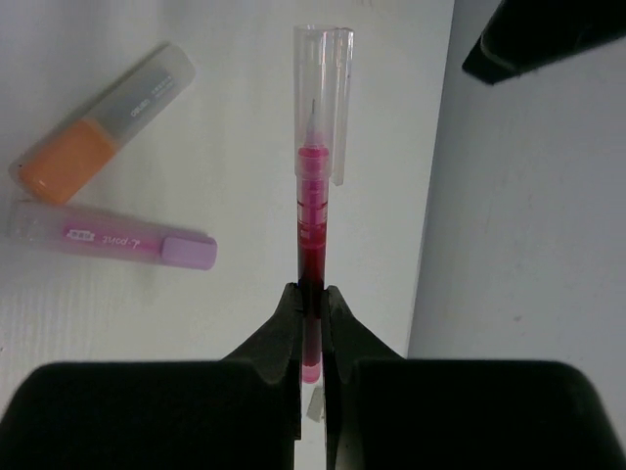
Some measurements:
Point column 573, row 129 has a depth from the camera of 21 in.
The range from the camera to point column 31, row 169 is 7 in.
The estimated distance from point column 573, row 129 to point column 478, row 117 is 5 in.
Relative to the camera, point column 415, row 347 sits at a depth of 26 in.
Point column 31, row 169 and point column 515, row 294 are 23 in apart.
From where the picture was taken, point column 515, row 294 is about 22 in away.
